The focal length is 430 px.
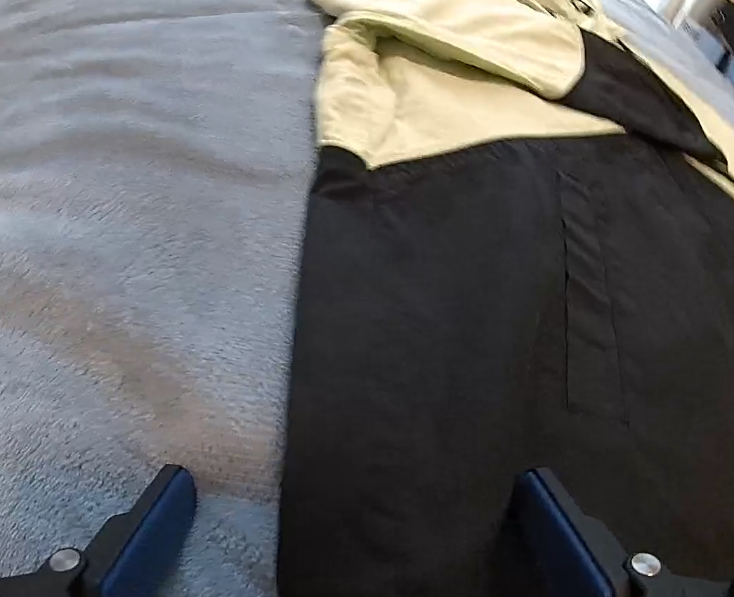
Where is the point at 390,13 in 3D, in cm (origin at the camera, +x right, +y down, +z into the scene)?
(1.7, -18.8, 23.8)

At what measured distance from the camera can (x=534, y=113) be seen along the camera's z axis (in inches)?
9.23

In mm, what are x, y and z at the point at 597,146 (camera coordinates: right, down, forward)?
(148, -102, 240)

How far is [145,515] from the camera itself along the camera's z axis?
75mm

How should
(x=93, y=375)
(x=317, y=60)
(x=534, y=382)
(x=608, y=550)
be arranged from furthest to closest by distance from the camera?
(x=317, y=60)
(x=534, y=382)
(x=93, y=375)
(x=608, y=550)

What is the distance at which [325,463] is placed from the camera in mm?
108

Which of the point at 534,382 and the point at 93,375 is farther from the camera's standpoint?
the point at 534,382

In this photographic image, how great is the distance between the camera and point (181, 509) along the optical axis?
0.291 feet

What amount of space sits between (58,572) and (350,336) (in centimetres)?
10.0

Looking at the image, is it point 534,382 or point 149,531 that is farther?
point 534,382

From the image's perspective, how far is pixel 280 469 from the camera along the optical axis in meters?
0.108

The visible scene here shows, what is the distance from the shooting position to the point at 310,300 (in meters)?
0.133

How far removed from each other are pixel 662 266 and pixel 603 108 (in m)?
0.173

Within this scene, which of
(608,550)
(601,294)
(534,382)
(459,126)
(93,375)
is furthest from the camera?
(459,126)

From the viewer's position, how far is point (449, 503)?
0.107 meters

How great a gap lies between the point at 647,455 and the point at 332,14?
13.24 inches

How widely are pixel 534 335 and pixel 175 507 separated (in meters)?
0.125

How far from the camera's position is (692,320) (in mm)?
170

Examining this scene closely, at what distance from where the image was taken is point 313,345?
12.5 cm

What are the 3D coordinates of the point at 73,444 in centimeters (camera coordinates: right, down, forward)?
(-8.3, 3.8, 9.6)

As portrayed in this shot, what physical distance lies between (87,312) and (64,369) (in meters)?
0.021

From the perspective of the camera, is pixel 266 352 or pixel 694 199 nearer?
pixel 266 352

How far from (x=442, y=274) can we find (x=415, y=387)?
0.043 meters
